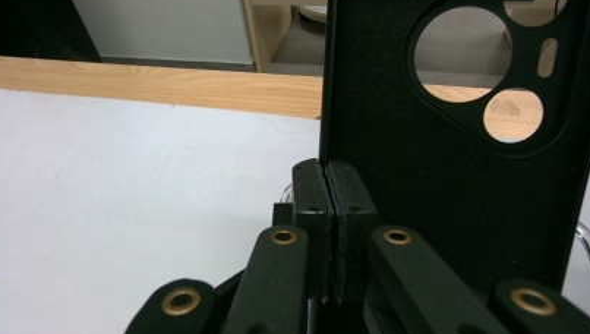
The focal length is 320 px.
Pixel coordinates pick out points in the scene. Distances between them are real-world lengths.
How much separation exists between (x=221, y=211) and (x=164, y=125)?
0.114 m

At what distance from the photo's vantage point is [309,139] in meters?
0.244

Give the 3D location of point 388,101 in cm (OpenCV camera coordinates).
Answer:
(3.0, -2.1, 10.0)

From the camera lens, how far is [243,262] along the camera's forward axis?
0.178m

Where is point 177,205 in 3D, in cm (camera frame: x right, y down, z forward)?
(-7.7, 2.6, 21.0)

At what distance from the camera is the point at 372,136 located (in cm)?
10.2

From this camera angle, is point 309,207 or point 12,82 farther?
point 12,82

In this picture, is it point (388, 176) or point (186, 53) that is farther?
point (186, 53)

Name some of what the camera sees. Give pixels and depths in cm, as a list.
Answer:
- black phone case [454, 138]: 10.3 cm

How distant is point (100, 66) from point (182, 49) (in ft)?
3.855

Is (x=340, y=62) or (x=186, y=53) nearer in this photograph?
(x=340, y=62)

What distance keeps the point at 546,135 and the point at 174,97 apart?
1.055ft

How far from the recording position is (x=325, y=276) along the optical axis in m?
0.077

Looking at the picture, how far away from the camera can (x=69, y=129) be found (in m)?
0.279

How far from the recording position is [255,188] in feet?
0.705

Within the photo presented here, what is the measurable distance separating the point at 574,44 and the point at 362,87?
63 millimetres

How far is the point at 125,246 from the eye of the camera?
0.627ft

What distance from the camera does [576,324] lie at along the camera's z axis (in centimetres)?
4.9
